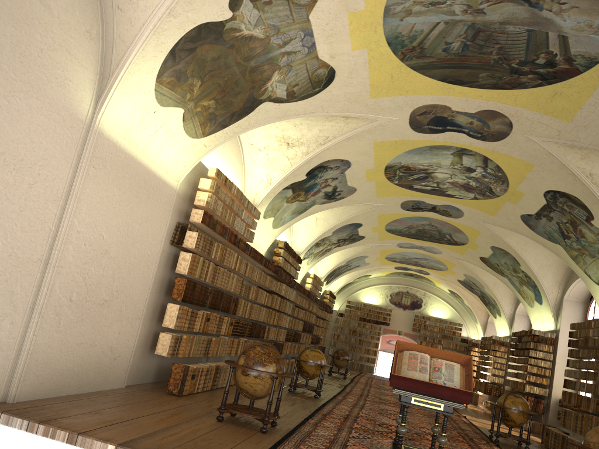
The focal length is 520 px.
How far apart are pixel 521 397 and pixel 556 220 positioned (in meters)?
5.33

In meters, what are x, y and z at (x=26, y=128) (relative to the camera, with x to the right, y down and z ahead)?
(-3.43, -1.34, 6.51)

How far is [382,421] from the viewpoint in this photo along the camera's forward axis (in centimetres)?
1319

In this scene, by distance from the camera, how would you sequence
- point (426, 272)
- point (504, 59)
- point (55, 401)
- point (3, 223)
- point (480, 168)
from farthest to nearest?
1. point (426, 272)
2. point (480, 168)
3. point (504, 59)
4. point (55, 401)
5. point (3, 223)

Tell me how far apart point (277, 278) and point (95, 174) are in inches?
479

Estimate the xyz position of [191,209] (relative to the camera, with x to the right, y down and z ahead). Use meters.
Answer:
(-2.46, -0.58, 11.83)

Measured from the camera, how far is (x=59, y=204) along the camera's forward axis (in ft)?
24.2

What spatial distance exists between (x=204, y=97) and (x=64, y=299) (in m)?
4.30

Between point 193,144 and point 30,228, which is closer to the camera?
point 30,228

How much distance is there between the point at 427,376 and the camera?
26.8 feet

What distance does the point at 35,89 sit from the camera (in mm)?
6551

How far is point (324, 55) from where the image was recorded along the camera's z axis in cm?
987

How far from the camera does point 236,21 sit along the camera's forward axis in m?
8.25

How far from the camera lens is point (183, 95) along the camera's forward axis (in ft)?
29.8

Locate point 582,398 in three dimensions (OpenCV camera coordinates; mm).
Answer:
(7815, 4522, 14331)

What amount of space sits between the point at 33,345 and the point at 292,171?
8905mm

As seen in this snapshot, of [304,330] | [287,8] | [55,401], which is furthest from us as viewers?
[304,330]

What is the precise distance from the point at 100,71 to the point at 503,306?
1008 inches

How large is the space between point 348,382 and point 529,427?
10.9 m

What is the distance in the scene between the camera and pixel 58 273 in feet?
24.6

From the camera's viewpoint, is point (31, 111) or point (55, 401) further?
point (55, 401)

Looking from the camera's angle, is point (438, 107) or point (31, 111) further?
point (438, 107)

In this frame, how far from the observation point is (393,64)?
1040cm
